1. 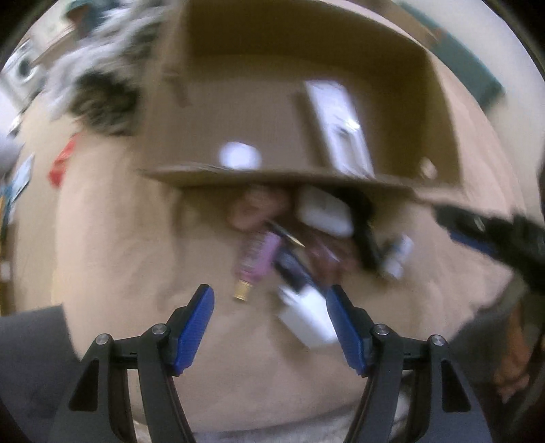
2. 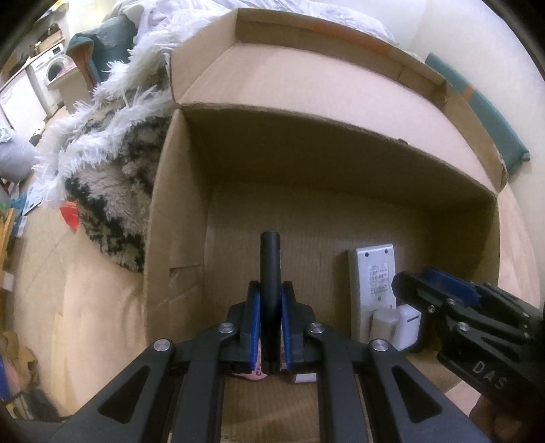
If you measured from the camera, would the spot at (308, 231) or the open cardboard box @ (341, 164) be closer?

the open cardboard box @ (341, 164)

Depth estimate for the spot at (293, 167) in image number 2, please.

approx. 149 millimeters

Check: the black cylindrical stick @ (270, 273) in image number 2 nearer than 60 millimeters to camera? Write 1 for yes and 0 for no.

0

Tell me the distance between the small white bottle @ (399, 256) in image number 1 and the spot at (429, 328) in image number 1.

approx. 124 millimeters

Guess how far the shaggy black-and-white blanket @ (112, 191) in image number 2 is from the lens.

approx. 137 millimeters

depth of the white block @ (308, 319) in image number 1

approx. 146 millimeters

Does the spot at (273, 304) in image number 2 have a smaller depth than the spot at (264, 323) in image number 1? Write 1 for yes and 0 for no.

1

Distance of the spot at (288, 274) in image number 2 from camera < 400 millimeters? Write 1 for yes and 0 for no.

1

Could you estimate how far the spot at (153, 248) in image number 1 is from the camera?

approx. 174 millimeters

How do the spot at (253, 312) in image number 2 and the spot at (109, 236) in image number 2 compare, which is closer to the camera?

the spot at (253, 312) in image number 2

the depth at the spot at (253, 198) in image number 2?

approx. 189 millimeters

